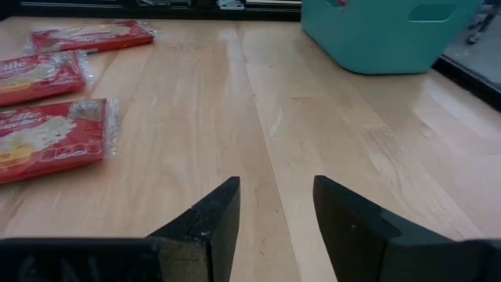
For someone being photographed and looking back at this camera, is the red packet @ (120, 34) on their left or right?
Answer: right
Which answer, left or right, is the mistaken side of the gripper where the red packet @ (120, 34) sits in the camera view?
Answer: right
